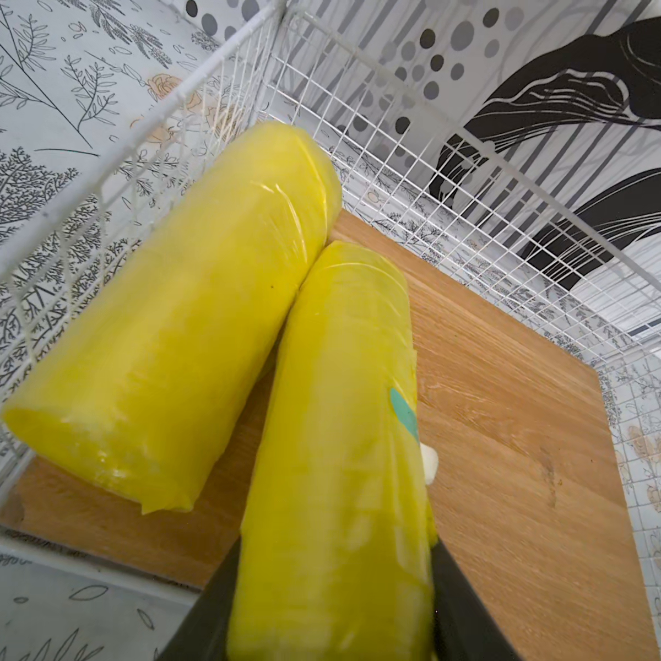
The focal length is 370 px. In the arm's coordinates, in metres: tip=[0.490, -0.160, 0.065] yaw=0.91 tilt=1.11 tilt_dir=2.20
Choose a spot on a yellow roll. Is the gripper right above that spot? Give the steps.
Yellow roll: pixel (128, 405)
Spot straight below the gripper: (331, 543)
Gap right in the picture ≈ -0.054 m
Gap up in the picture ≈ 0.022 m
Picture right, in the arm's axes = (cos(yaw), sin(yaw)) = (cos(0.91), sin(0.91)) = (0.614, 0.790)
Picture up, in the arm's axes = (-sin(yaw), cos(yaw)) = (-0.790, 0.614)
Move = gap right * picture right + gap up * picture up = -0.054 * (0.614, 0.790) + 0.022 * (-0.790, 0.614) = (-0.051, -0.029) m
New position = tip + move = (0.490, -0.160) + (-0.051, -0.029) = (0.439, -0.189) m
Length of the move = sqrt((-0.051)^2 + (-0.029)^2) = 0.059 m
Lined up (within 0.02 m)? 0.059 >= 0.02, so no
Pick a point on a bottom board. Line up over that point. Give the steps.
Bottom board: pixel (528, 501)
Spot straight below the gripper: (331, 543)
Gap right in the picture ≈ 0.133 m
Gap up in the picture ≈ 0.024 m
Picture right, in the arm's axes = (cos(yaw), sin(yaw)) = (cos(0.91), sin(0.91)) = (0.614, 0.790)
Picture up, in the arm's axes = (-sin(yaw), cos(yaw)) = (-0.790, 0.614)
Move = gap right * picture right + gap up * picture up = 0.133 * (0.614, 0.790) + 0.024 * (-0.790, 0.614) = (0.063, 0.120) m
New position = tip + move = (0.490, -0.160) + (0.063, 0.120) = (0.553, -0.040) m
Length of the move = sqrt(0.063^2 + 0.120^2) = 0.136 m
Lined up to begin with (within 0.02 m)? 0.136 >= 0.02, so no
